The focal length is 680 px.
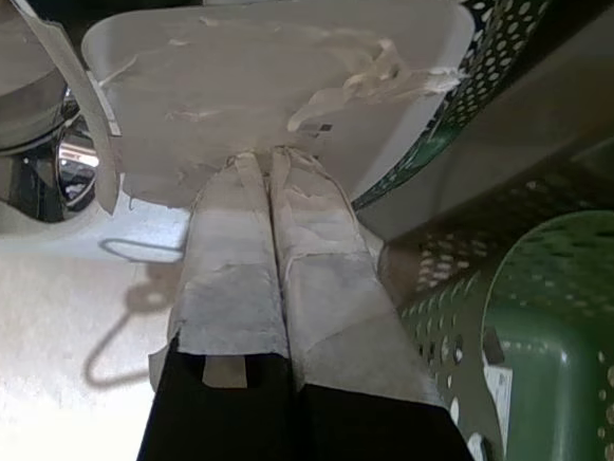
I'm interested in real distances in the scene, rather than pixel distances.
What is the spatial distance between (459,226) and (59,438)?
1.418 feet

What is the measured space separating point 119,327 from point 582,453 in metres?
0.480

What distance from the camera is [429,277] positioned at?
0.729 m

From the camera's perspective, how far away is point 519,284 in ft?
2.142

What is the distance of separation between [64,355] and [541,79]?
0.520 meters

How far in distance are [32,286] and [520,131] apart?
497 mm

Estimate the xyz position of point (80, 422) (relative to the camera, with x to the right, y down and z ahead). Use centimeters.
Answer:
(-22.7, 19.2, 66.0)

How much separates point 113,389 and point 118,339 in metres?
0.050

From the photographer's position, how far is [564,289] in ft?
2.128

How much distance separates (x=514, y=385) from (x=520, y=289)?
0.427ft

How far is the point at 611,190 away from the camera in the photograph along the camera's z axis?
45.0 centimetres

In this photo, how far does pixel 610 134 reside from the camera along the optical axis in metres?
0.375

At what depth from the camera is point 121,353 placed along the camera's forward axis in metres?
0.679

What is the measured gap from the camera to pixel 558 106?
1.223 feet

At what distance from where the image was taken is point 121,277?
0.691 metres

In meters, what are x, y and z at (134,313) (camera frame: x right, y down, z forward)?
(-0.179, 0.086, 0.688)

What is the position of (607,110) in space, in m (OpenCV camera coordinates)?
(0.147, -0.060, 0.356)

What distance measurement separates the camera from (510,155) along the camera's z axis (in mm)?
446
